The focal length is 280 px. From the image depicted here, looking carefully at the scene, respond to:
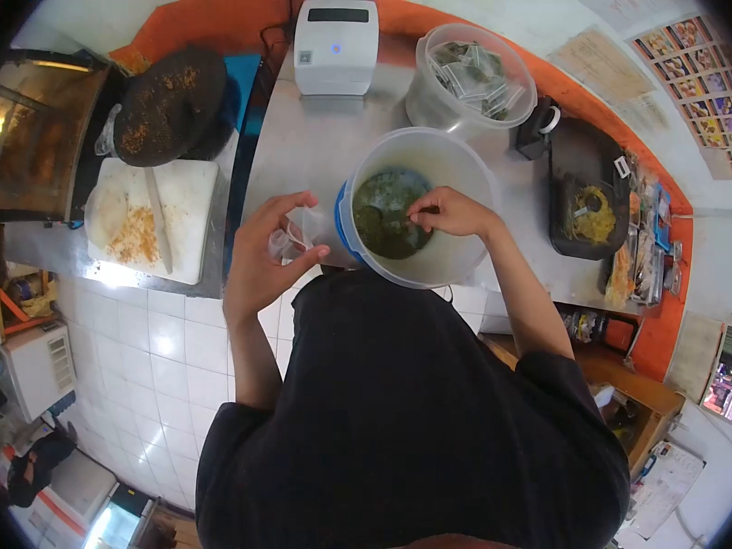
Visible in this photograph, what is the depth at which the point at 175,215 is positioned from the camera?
55.3 cm

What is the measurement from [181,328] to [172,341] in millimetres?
111

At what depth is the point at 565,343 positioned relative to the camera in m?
0.33

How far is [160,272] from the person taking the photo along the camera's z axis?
56.2cm

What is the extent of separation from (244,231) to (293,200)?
0.209 feet

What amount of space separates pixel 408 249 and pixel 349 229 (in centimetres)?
26.3

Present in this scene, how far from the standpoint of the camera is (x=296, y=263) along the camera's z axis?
0.30m

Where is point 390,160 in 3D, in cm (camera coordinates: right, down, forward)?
(5.6, -26.2, 60.6)

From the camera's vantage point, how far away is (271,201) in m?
0.28

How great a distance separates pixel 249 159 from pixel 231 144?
0.07 m

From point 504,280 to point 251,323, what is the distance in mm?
358

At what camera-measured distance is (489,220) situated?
383 millimetres

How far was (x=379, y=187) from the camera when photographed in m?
0.61

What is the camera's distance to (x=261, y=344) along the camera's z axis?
0.36 metres

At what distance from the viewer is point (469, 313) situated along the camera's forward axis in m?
1.58

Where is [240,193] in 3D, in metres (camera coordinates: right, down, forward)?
(-0.291, -0.187, 0.586)

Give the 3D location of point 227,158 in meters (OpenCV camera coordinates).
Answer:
(-0.335, -0.280, 0.574)
